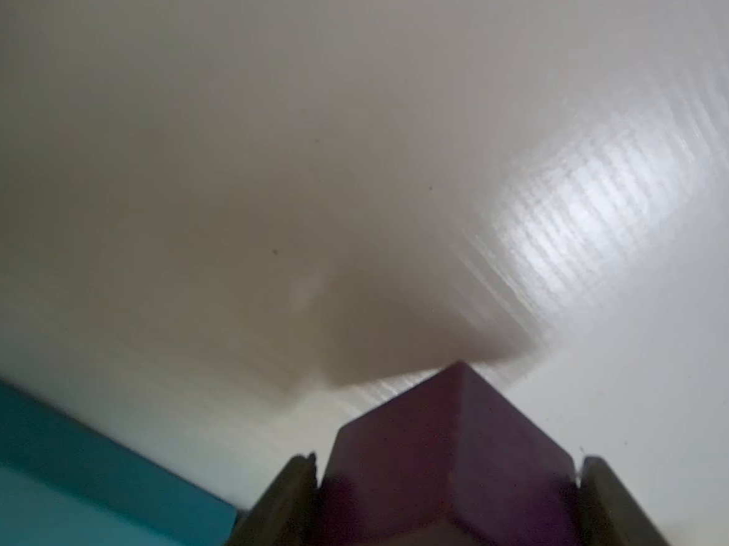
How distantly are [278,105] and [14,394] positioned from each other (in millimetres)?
92

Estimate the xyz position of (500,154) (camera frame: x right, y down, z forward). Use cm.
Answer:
(2.8, -2.3, 8.1)

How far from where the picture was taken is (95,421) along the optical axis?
0.403 ft

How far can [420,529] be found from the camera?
2.58 inches

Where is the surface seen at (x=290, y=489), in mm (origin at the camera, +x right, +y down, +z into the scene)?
(-12, 35, 81)

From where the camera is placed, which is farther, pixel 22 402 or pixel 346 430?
pixel 22 402

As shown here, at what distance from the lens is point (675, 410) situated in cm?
11.1

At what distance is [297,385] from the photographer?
4.49 inches

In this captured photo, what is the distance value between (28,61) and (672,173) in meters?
0.123

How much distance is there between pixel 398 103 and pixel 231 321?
0.061 meters

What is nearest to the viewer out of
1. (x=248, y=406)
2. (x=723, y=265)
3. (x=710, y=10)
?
(x=710, y=10)

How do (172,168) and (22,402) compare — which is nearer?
(172,168)

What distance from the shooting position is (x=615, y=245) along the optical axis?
0.088m

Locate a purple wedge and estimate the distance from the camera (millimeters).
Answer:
(451, 473), 67 millimeters

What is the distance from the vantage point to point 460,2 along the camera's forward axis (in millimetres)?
69

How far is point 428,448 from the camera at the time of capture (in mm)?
74

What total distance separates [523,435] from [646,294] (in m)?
0.048

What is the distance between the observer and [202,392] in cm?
11.6
